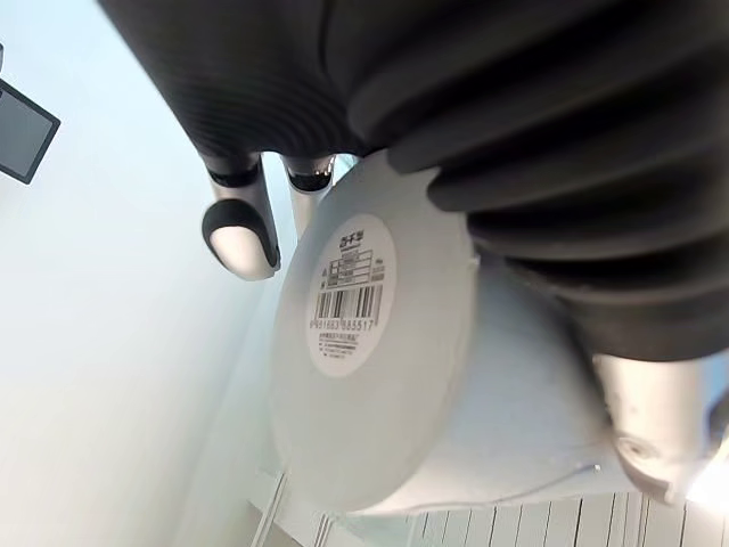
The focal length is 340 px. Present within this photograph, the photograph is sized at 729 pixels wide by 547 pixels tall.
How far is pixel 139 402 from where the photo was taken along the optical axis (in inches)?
41.32

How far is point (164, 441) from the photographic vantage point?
1105mm

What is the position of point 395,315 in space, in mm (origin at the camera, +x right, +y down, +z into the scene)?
(5, 7, 78)

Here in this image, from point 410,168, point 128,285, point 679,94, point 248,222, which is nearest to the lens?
point 679,94

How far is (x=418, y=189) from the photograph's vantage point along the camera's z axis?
3.13 inches

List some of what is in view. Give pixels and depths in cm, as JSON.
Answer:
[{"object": "round barcode sticker", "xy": [352, 299], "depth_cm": 9.0}]

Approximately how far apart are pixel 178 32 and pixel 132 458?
4.403ft

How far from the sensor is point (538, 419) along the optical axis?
0.07 m

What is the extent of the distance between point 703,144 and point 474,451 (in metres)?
0.06

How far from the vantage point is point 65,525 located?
3.105ft

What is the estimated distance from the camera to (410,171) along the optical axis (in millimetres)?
70

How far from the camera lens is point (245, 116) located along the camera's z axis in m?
0.08

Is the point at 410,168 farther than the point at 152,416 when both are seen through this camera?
No

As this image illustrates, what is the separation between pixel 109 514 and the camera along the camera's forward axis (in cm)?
101.9

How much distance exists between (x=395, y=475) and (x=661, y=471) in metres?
0.06

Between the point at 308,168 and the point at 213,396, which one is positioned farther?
the point at 213,396

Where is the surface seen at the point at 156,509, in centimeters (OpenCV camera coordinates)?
(-70.3, 73.1, 110.5)

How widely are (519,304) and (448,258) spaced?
0.02 m
